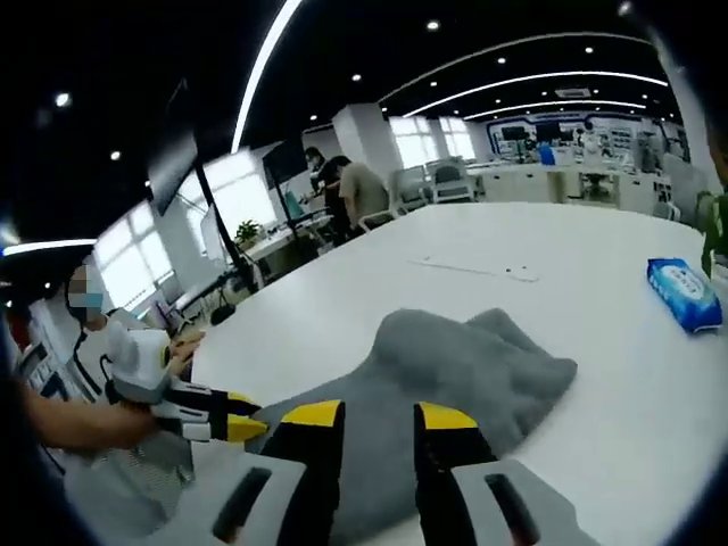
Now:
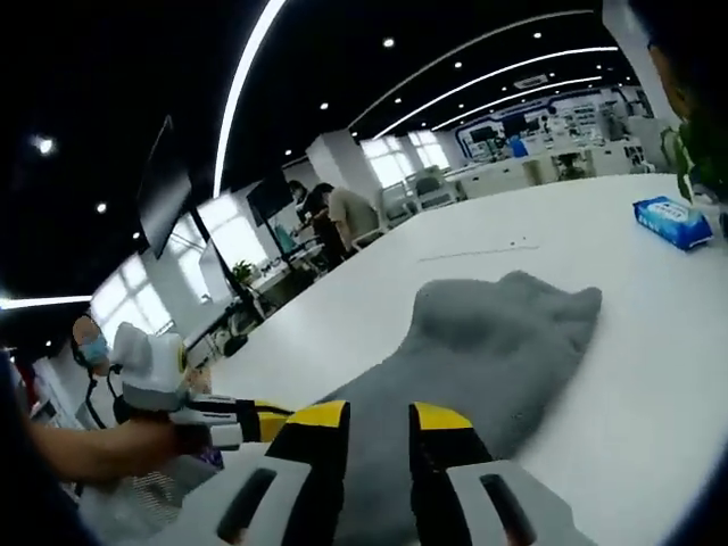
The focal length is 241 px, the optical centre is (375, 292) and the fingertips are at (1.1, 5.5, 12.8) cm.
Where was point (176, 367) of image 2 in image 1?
[160, 366]
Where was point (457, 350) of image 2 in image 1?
[407, 389]
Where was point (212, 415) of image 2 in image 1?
[186, 412]
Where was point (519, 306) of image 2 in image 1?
[482, 358]
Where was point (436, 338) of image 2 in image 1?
[390, 370]
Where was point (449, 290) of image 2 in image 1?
[417, 325]
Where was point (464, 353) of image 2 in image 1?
[412, 394]
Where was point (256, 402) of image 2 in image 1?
[229, 394]
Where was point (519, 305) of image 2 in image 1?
[482, 357]
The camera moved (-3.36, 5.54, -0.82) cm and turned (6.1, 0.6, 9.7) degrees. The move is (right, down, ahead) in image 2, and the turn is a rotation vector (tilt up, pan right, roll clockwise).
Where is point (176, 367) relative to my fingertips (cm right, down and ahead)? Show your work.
Match in image 1: (160, 366)
Lens distortion: too large to triangulate
Depth ≈ 15.1 cm
Right of the camera ≈ -17.6 cm
Down from the camera ≈ 6.7 cm
From the fingertips = (right, down, depth) − fingertips = (-17.6, 6.7, 15.1) − (1.1, 5.5, 12.8) = (-18.7, 1.2, 2.3) cm
If I closed now, would that point be between the fingertips? no
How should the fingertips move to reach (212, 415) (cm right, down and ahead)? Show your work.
Match in image 1: (186, 412)
Lens distortion: too large to triangulate
Depth ≈ 15.9 cm
Right of the camera ≈ -14.7 cm
Down from the camera ≈ 11.2 cm
From the fingertips = (right, down, depth) − fingertips = (-14.7, 11.2, 15.9) − (1.1, 5.5, 12.8) = (-15.8, 5.7, 3.1) cm
If I closed now, would that point be between the fingertips? no
